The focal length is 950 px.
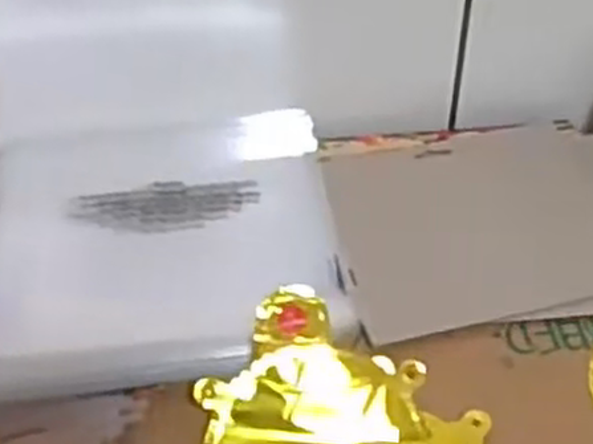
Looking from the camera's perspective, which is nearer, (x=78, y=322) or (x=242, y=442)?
(x=242, y=442)

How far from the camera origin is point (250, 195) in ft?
2.045

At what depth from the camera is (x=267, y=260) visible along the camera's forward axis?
59.4 centimetres

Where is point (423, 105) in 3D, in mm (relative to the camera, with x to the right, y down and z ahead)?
(93, -85, 694)

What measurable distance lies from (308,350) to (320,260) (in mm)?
83

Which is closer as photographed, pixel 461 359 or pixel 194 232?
pixel 461 359

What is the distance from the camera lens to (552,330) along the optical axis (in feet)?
1.843

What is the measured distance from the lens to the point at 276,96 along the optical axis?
67.9cm

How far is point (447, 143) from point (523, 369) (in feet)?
0.664

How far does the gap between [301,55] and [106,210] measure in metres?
0.176

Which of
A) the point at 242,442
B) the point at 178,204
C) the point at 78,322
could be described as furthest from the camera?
the point at 178,204

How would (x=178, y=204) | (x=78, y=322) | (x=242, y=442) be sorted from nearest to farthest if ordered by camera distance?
(x=242, y=442), (x=78, y=322), (x=178, y=204)

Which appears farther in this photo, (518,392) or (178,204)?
(178,204)

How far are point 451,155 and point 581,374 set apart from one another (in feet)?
0.625

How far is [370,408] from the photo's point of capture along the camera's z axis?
0.518 metres

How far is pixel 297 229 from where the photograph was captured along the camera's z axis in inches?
23.71

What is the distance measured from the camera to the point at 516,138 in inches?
26.83

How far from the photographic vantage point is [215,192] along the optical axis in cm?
62.3

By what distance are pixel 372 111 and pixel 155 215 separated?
0.602 ft

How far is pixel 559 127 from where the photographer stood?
0.697 meters

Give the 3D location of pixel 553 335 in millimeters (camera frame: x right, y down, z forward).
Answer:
(152, 68, 559)

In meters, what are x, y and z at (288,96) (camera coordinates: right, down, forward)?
(-0.006, -0.090, 0.680)
